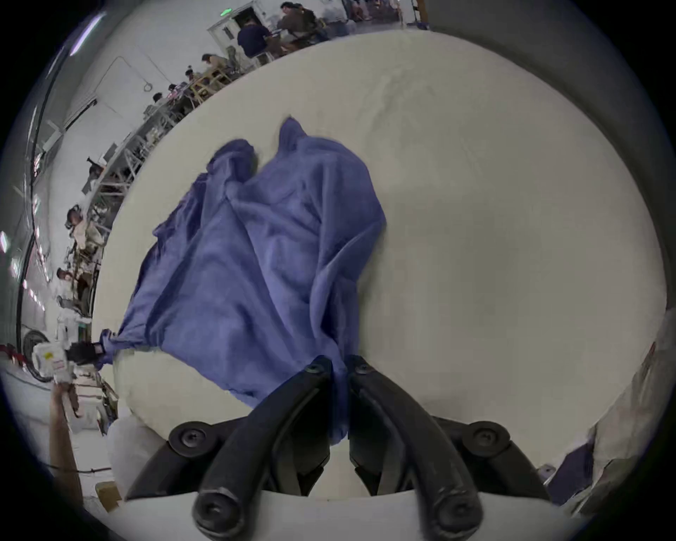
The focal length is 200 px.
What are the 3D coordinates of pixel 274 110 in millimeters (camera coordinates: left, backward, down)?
(121, -289, -306)

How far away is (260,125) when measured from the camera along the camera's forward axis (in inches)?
11.00

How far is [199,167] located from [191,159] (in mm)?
99

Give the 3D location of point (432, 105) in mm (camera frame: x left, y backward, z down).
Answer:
(-128, -189, -222)

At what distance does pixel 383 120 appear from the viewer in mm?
198

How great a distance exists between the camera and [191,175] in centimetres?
30.4

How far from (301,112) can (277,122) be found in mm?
45

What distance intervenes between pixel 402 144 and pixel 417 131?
0.091 ft

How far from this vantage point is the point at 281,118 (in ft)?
0.87

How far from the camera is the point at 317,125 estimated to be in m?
0.23

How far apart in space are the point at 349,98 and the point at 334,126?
3.33 inches

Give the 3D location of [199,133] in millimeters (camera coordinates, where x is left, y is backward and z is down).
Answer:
(418, -413, -415)

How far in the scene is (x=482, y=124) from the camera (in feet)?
0.53

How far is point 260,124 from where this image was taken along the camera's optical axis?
28.0 centimetres

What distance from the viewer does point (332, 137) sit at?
214 mm

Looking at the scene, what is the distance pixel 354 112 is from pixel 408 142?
9.9cm

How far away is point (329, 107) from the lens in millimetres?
238
